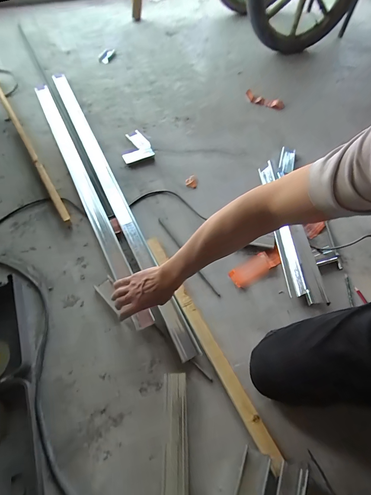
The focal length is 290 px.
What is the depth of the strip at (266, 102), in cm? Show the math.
Opposite edges: (245, 94), (284, 107)
True size ≈ 18.3 cm
Size in pixels = √((284 - 245)² + (107 - 94)²) = 41 px
Distance from the camera = focal length · true size / size in pixels = 290 · 18.3 / 41 = 129.4 cm
